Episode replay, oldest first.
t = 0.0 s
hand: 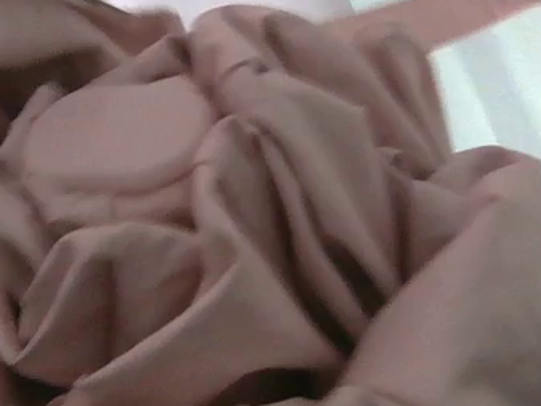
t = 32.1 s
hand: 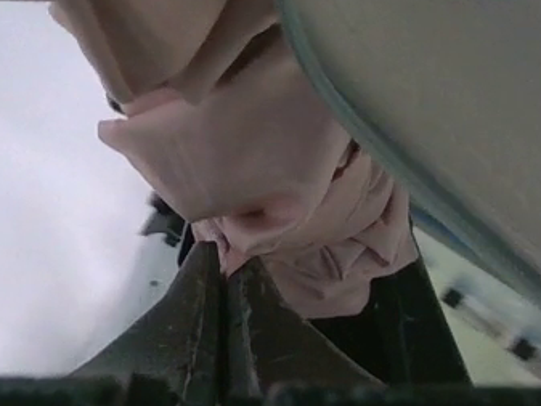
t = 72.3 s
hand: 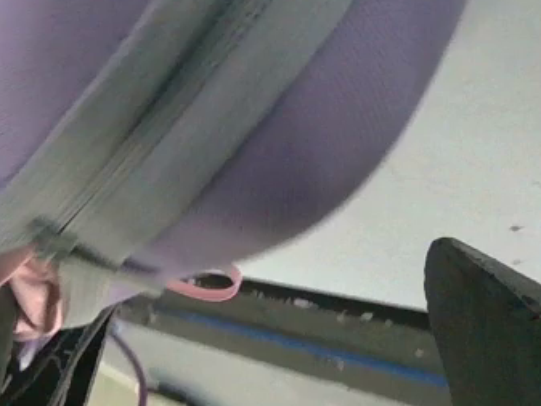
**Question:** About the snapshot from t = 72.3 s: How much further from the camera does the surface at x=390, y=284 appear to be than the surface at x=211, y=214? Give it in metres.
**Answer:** Something like 0.157 meters.

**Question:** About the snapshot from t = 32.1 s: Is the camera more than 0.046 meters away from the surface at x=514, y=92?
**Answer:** Yes

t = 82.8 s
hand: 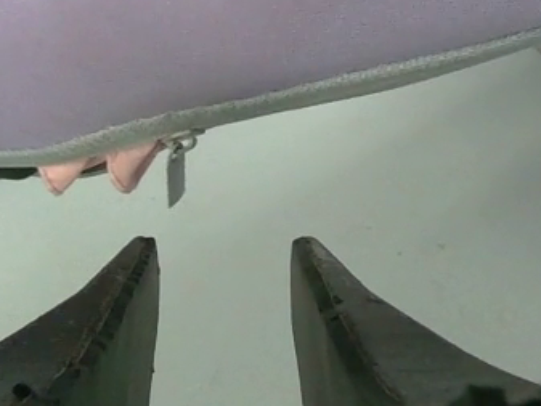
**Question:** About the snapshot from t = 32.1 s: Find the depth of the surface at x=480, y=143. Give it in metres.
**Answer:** 0.081 meters.

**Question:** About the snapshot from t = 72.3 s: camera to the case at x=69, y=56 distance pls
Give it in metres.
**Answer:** Close to 0.104 meters.

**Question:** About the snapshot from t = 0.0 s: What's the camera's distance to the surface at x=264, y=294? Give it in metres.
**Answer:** Depth: 0.078 meters.

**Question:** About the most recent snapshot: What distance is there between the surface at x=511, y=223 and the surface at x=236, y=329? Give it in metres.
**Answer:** The distance is about 0.238 meters.

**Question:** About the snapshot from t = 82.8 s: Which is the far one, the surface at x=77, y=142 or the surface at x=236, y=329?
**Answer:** That's the surface at x=236, y=329.

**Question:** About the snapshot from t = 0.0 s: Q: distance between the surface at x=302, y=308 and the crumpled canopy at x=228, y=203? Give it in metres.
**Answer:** Around 0.015 meters, point to point.

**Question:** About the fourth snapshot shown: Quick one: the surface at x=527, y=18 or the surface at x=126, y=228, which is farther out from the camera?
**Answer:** The surface at x=126, y=228, I'd say.

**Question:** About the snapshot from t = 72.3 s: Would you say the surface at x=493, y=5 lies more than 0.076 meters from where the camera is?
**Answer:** Yes

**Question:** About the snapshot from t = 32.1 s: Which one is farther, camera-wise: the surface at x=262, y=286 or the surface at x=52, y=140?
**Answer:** I think the surface at x=52, y=140.

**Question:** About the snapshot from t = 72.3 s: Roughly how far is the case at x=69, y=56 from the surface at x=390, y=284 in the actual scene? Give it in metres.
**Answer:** Roughly 0.194 meters in a straight line.

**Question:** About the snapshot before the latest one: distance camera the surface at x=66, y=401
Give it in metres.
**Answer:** It's roughly 0.219 meters from the lens.

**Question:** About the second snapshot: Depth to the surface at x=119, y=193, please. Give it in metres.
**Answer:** Somewhere near 0.953 meters.

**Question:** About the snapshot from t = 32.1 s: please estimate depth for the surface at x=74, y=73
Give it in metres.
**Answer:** It's 0.848 meters away.

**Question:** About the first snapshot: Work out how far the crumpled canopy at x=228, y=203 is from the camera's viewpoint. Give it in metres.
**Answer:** 0.081 meters.

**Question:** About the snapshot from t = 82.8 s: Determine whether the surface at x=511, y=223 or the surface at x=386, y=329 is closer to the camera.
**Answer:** The surface at x=386, y=329 is nearer the lens.

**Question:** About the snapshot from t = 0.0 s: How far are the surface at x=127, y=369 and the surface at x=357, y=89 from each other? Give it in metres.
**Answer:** Roughly 0.051 meters in a straight line.

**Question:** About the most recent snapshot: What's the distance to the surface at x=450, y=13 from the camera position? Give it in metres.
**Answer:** 0.103 meters, roughly.

